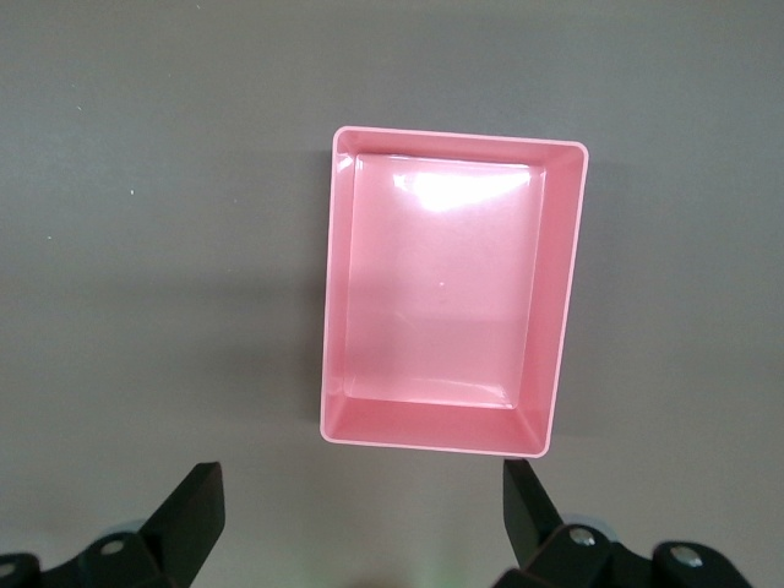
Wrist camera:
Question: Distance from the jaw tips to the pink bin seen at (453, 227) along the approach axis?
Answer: approx. 15.9 inches

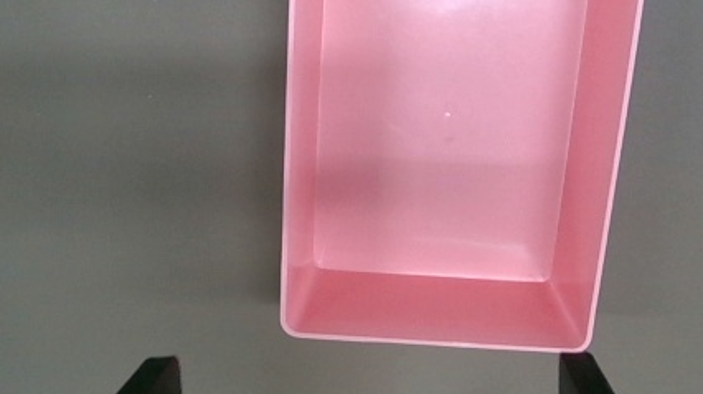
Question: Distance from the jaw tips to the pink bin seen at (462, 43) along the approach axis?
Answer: approx. 15.2 inches

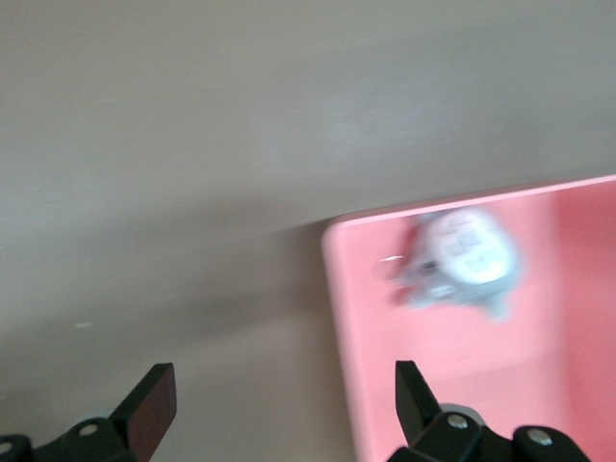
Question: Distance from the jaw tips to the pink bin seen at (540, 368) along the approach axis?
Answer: approx. 8.6 inches

